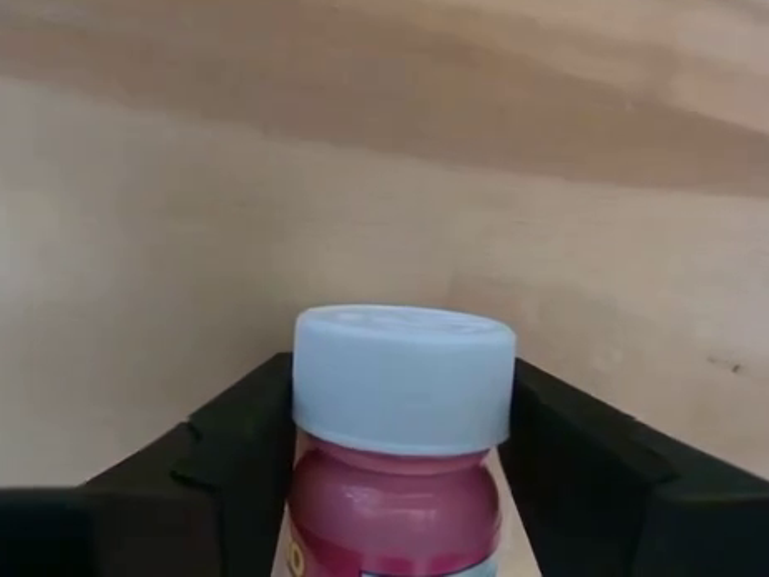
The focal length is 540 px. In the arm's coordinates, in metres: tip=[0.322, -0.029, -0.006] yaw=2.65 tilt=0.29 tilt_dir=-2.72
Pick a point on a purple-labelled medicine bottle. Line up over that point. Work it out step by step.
Purple-labelled medicine bottle: pixel (399, 478)
Where the gripper would land: (398, 372)
Offset right in the picture: about -0.008 m
Offset up in the picture: about -0.008 m
Picture right, in the arm's axes = (cos(yaw), sin(yaw)) = (cos(2.65), sin(2.65)) = (-0.882, 0.472)
Picture up, in the arm's axes = (-sin(yaw), cos(yaw)) = (-0.472, -0.882)
Move = offset right * picture right + offset up * picture up = -0.008 * (-0.882, 0.472) + (-0.008) * (-0.472, -0.882) = (0.011, 0.003) m
New position = tip + move = (0.322, -0.029) + (0.011, 0.003) = (0.333, -0.026) m
Distance to move = sqrt(0.011^2 + 0.003^2) = 0.011 m
Lined up before the move (within 0.02 m)? 0.011 < 0.02, so yes
